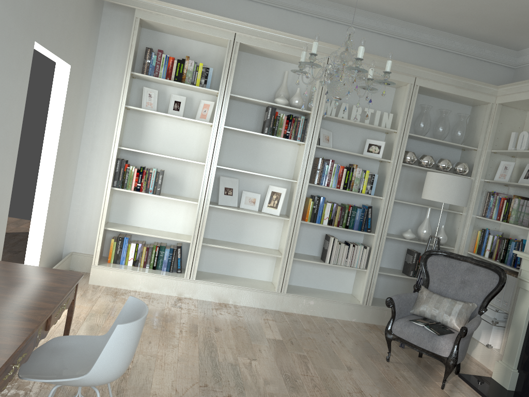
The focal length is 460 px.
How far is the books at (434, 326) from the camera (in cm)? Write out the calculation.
Edge pixels: (410, 320), (454, 332)
Real size ≈ 39.2 cm
Size in the image = √((454 - 410)² + (332 - 320)²) = 46 px
Distance from the camera = focal length × real size / size in the image = 460 × 39.2 / 46 = 392.0 cm
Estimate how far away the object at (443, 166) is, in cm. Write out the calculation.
Edge pixels: (436, 165), (452, 165)
Real size ≈ 18.2 cm
Size in the image = 452 - 436 = 16 px
Distance from the camera = focal length × real size / size in the image = 460 × 18.2 / 16 = 523.2 cm
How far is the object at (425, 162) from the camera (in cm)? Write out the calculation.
Edge pixels: (417, 162), (434, 162)
Real size ≈ 19.2 cm
Size in the image = 434 - 417 = 17 px
Distance from the camera = focal length × real size / size in the image = 460 × 19.2 / 17 = 519.5 cm
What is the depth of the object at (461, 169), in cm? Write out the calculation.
Edge pixels: (453, 169), (469, 169)
Real size ≈ 17.5 cm
Size in the image = 469 - 453 = 16 px
Distance from the camera = focal length × real size / size in the image = 460 × 17.5 / 16 = 503.1 cm
